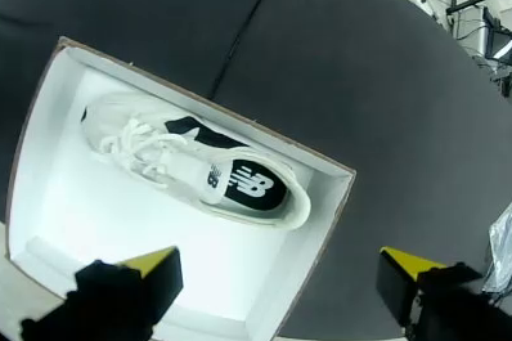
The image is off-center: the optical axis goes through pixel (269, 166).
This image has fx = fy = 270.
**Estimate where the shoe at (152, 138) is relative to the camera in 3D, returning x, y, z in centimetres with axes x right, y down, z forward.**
(-12.8, -2.0, 25.9)

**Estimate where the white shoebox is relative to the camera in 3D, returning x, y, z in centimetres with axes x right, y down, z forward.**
(-28.3, 7.7, 30.9)

